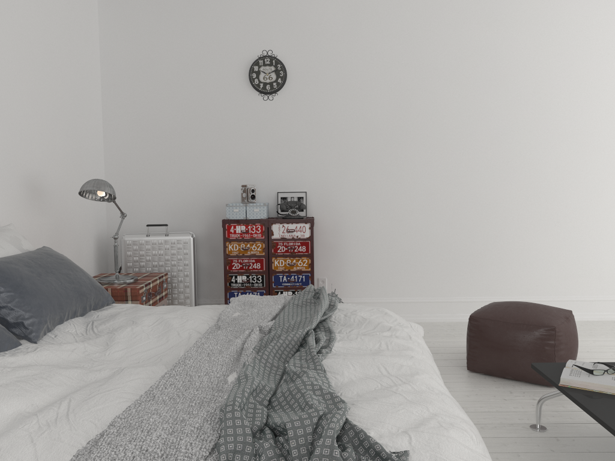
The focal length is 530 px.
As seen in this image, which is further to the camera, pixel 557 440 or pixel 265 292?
pixel 265 292

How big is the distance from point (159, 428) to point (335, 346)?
978 mm

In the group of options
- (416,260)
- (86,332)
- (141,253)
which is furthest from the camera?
(416,260)

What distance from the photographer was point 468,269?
4.65m

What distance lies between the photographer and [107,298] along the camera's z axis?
2.91m

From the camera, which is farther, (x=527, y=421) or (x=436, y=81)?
(x=436, y=81)

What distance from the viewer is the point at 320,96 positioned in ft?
15.0

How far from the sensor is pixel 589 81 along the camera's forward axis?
452 centimetres

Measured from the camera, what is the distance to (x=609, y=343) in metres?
3.96

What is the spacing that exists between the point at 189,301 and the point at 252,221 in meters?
0.86

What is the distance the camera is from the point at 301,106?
15.0ft

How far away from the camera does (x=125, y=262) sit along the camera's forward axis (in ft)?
14.3

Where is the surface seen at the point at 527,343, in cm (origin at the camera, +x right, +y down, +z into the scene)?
(128, 65, 310)

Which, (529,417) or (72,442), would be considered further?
(529,417)

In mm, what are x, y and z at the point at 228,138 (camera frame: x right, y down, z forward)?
(-684, -793, 4610)

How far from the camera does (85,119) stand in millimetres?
4284

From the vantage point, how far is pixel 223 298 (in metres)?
4.71

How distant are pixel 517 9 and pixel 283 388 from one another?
414 cm

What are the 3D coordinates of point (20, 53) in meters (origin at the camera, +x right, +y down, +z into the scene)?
(-1.81, -1.12, 3.35)

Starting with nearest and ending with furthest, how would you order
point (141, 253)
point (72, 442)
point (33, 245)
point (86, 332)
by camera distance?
point (72, 442)
point (86, 332)
point (33, 245)
point (141, 253)

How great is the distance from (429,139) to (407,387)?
321cm

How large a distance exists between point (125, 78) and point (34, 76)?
1136 millimetres

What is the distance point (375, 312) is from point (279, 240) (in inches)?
68.6
